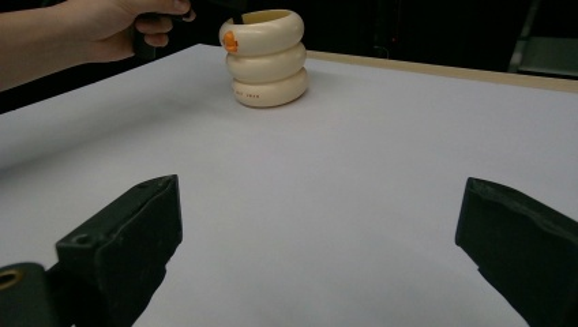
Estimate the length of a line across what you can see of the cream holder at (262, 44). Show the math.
Real span ≈ 9.8 cm
Edges: (226, 62), (306, 54)
Apparent span = sqrt((306 - 226)^2 + (62 - 54)^2) = 80 px
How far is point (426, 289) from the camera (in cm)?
16.6
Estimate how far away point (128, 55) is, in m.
0.363
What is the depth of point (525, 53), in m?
1.378
